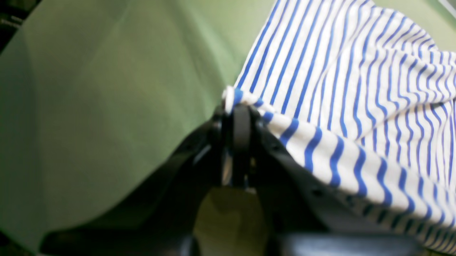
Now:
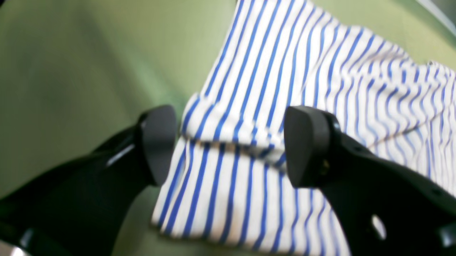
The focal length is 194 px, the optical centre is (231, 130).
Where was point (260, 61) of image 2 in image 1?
[302, 29]
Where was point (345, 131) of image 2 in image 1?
[376, 96]
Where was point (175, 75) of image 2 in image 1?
[230, 32]
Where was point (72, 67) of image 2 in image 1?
[149, 18]
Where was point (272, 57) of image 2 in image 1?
[312, 27]
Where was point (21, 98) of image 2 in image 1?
[111, 38]
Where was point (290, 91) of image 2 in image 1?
[327, 57]
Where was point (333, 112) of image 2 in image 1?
[366, 80]
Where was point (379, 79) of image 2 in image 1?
[411, 56]
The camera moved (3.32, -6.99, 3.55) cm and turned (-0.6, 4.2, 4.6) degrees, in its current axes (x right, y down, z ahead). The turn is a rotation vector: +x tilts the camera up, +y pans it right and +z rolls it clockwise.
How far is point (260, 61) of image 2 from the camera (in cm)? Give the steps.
Match in image 1: (302, 29)
Lens distortion: small
Corrected for the turn = (302, 29) rotated by (0.6, -4.2, -4.6) degrees = (278, 24)
Shift in y = 24 − 61 = -37 px
Pixels from centre = 24 − 130 = -106 px
Depth = (focal length × move down − pixels from centre × move ahead) / shift = (194 × (-6.99) − (-106) × 3.55) / (-37) = (-1356.06 − (-376.3)) / (-37) = -979.76 / (-37) = 26.5 cm
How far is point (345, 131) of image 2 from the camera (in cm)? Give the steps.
Match in image 1: (376, 96)
Lens distortion: small
Corrected for the turn = (376, 96) rotated by (0.6, -4.2, -4.6) degrees = (352, 85)
Shift in y = 85 − 131 = -46 px
Pixels from centre = 85 − 130 = -45 px
Depth = (focal length × move down − pixels from centre × move ahead) / shift = (194 × (-6.99) − (-45) × 3.55) / (-46) = (-1356.06 − (-159.75)) / (-46) = -1196.31 / (-46) = 26.0 cm
